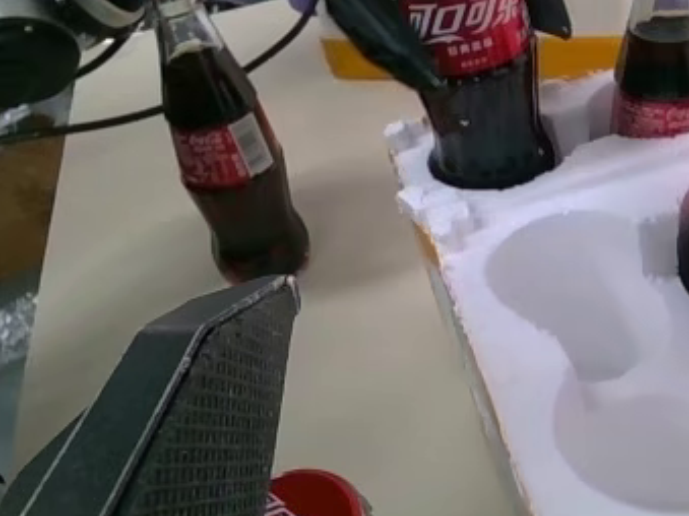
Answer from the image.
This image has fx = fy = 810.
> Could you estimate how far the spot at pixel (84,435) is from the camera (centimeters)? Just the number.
7
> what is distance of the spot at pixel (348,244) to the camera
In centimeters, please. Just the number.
50
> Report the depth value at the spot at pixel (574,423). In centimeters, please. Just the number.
25
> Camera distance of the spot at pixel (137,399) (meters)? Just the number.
0.07
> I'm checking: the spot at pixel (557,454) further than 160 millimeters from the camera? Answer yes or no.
Yes.
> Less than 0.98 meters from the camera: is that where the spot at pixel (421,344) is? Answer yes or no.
Yes.
